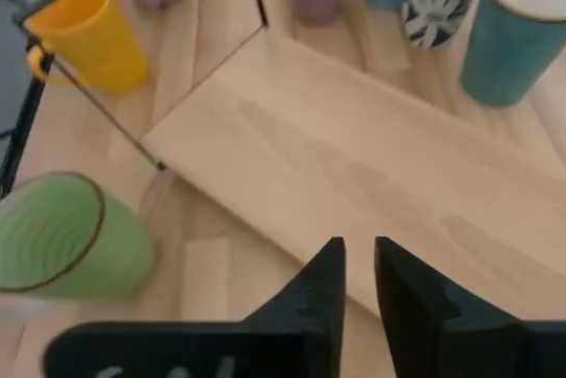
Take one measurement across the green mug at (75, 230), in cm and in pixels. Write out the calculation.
Real span ~ 8.9 cm
Opposite edges: (75, 173), (75, 298)
Apparent span = 298 - 173 = 125 px
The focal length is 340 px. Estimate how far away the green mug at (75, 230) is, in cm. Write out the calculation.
Distance from the camera = focal length * real span / apparent span = 340 * 8.9 / 125 = 24.2 cm
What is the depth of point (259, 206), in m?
0.293
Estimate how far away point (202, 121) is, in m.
0.337
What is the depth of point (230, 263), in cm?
31.6
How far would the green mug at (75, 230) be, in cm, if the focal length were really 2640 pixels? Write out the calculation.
Distance from the camera = focal length * real span / apparent span = 2640 * 8.9 / 125 = 188.0 cm
